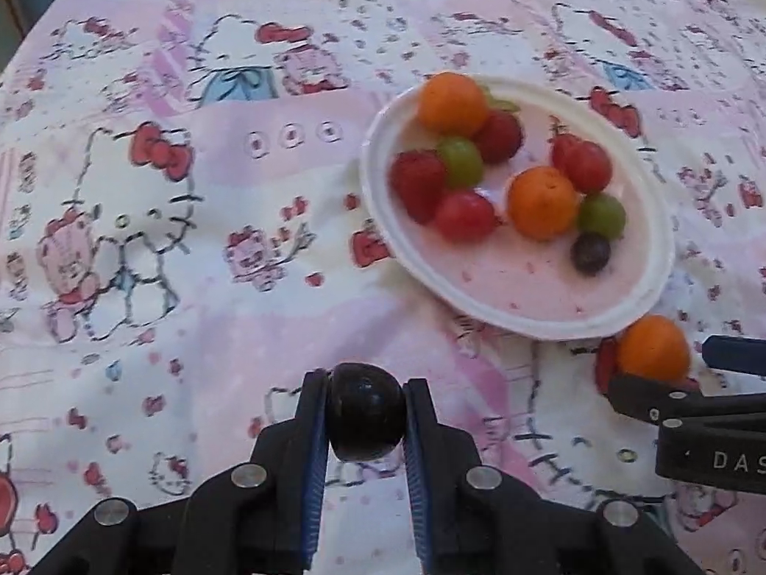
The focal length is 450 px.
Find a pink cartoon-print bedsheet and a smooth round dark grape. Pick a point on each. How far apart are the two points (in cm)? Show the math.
Pink cartoon-print bedsheet: at (154, 237), depth ≈ 22.6 cm
Smooth round dark grape: at (366, 406), depth ≈ 10.4 cm
Gap across the image ≈ 12.5 cm
Depth gap = 22.6 - 10.4 = 12.2 cm
Distance = √(gap across the image² + depth gap²) = √(12.5² + 12.2²) = 17.5 cm
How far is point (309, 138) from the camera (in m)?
0.262
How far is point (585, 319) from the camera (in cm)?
21.2
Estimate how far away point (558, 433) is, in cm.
19.3
